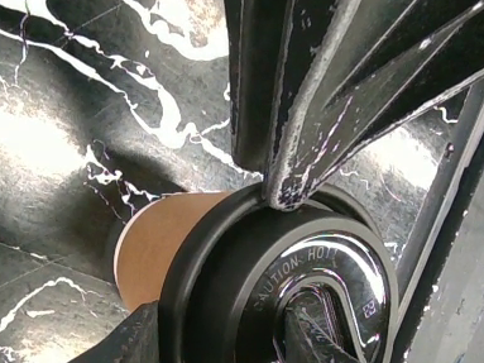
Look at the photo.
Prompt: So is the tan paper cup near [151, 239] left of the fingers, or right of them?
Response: left

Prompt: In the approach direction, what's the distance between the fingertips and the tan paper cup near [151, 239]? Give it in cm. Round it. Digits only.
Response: 4

